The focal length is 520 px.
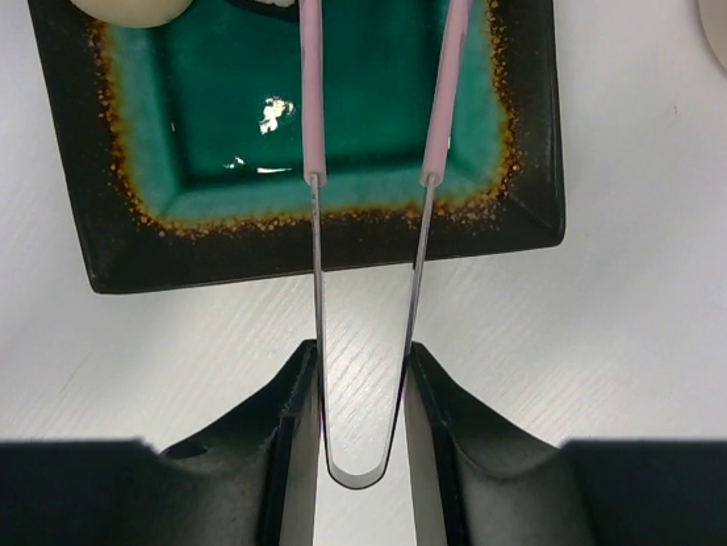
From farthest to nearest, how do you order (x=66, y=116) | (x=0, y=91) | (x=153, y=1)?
(x=0, y=91), (x=66, y=116), (x=153, y=1)

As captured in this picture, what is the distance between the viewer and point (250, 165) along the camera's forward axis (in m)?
0.23

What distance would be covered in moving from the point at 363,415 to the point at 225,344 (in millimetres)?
78

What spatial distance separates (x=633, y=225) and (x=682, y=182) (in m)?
0.03

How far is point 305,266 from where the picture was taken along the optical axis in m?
0.22

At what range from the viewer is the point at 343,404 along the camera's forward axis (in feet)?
0.85

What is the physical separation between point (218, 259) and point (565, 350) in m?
0.17

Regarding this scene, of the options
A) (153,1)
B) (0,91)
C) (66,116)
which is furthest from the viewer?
(0,91)

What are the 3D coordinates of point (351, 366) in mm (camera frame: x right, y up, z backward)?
(-6, -46, -254)

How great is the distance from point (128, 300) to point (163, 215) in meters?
0.06

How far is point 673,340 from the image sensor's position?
24.1 cm

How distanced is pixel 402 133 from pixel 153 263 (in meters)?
0.12

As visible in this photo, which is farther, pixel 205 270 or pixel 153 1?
pixel 205 270

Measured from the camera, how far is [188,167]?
0.755ft

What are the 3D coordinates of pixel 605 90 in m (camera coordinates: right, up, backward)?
(0.105, 0.079, -0.223)

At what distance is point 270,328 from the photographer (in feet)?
0.83

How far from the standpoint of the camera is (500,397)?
0.25 metres

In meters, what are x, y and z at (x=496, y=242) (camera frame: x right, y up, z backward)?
(0.055, 0.013, -0.215)

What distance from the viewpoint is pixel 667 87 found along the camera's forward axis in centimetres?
22.1

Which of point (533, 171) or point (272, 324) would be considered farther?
point (272, 324)

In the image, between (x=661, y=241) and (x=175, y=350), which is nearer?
(x=661, y=241)

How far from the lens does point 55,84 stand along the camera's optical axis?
214mm

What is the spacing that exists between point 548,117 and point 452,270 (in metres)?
0.08
